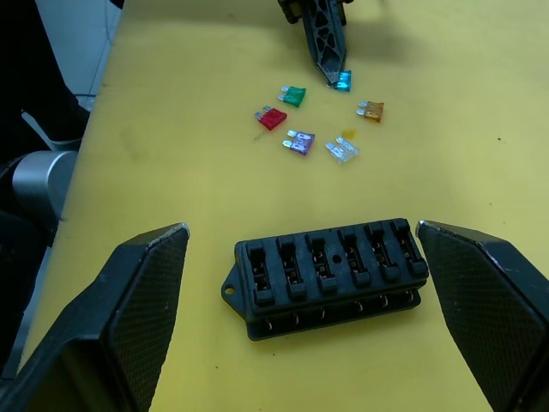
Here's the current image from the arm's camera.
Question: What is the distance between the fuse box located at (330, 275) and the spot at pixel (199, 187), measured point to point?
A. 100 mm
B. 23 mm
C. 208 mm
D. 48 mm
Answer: A.

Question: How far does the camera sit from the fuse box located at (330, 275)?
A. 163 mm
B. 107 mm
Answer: A.

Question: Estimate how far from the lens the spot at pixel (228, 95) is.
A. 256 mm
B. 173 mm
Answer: A.

